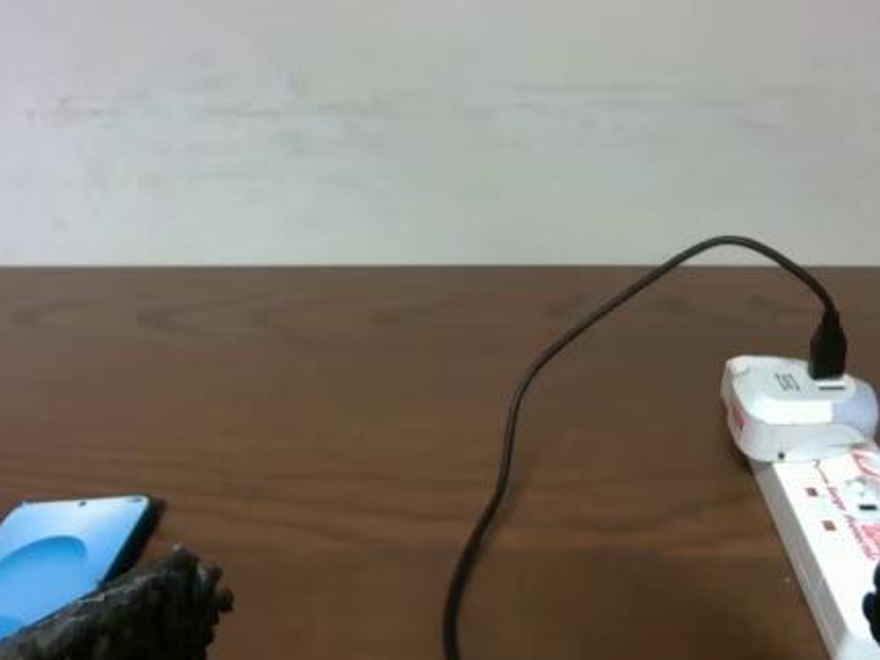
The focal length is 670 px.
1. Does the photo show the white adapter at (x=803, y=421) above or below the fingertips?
Above.
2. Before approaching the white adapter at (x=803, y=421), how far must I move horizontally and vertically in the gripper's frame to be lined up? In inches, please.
5.3 in right and 3.5 in down.
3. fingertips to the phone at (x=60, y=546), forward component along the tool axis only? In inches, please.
7.1 in.
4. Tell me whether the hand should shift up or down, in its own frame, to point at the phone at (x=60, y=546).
Down.
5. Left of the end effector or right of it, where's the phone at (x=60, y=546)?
Left.
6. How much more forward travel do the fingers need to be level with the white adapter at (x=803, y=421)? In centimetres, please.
21.2 cm.
